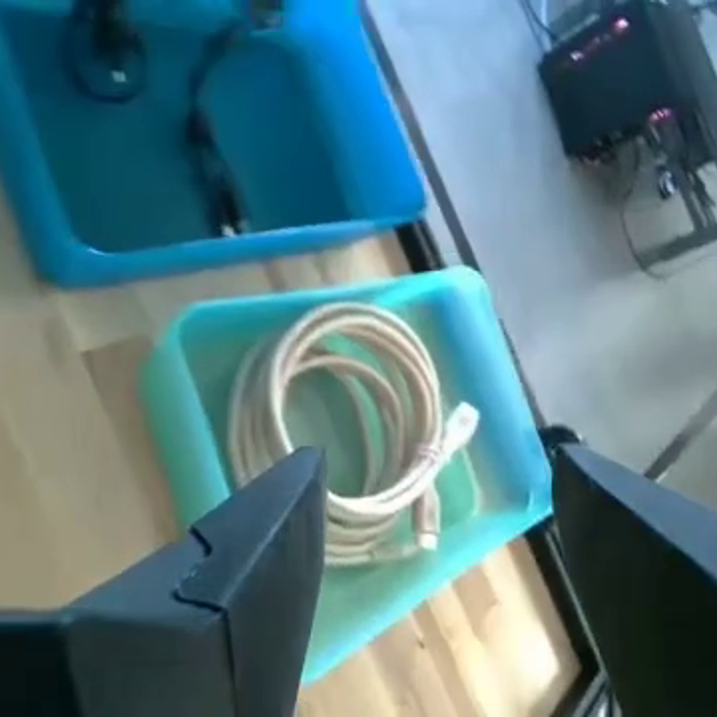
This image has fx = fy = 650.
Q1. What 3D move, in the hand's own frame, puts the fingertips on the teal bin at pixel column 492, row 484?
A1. right 0.069 meters, down 0.212 meters and forward 0.340 meters

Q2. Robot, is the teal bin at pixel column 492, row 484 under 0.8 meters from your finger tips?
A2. yes

